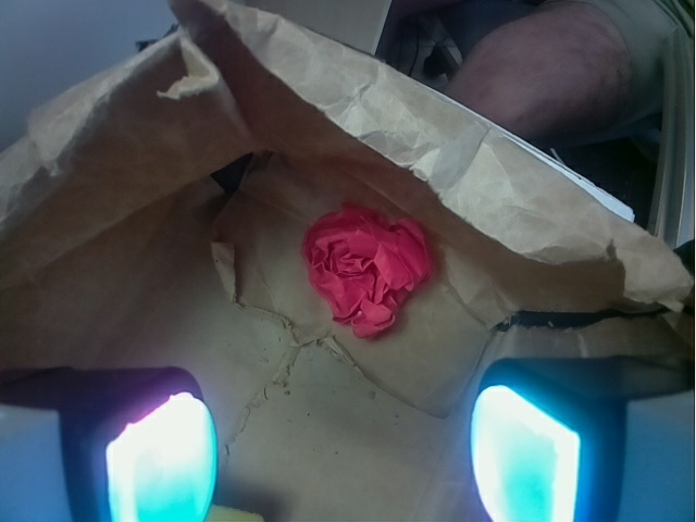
depth at the paper bag at (x=125, y=297): 17.5 centimetres
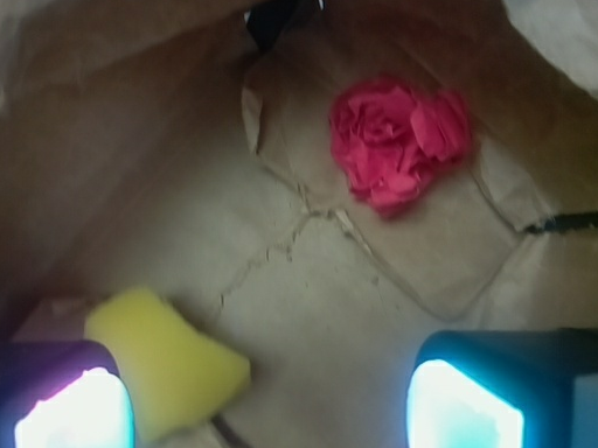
depth at the paper bag at (x=77, y=120): 15.4 centimetres
